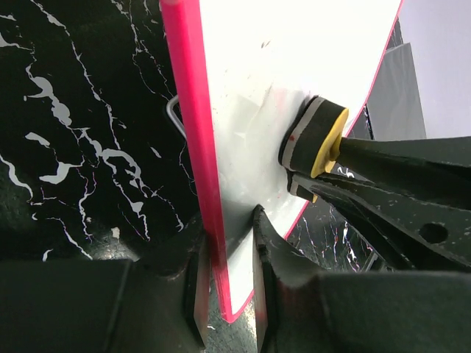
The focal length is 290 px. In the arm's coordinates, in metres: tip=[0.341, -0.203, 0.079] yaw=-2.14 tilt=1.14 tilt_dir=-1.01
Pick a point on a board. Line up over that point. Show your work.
Board: at (251, 59)
Going straight down, the gripper lands at: (163, 213)
Offset right in the picture ≈ -0.045 m (measured parallel to the ground, though from here the point appears right of the landing spot)
Offset up in the picture ≈ 0.047 m
Picture right, in the arm's axes = (cos(yaw), sin(yaw)) = (cos(-2.14), sin(-2.14)) = (-0.539, -0.842)
Picture up, in the arm's axes = (-sin(yaw), cos(yaw)) = (0.842, -0.539)
Move = offset right × picture right + offset up × picture up = -0.045 × (-0.539, -0.842) + 0.047 × (0.842, -0.539) = (0.064, 0.013) m
New position = tip + move = (0.341, -0.203) + (0.064, 0.013) = (0.405, -0.190) m
Length of the move = √(0.064² + 0.013²) = 0.065 m
Lined up before the move (within 0.02 m)? 0.065 ≥ 0.02, so no
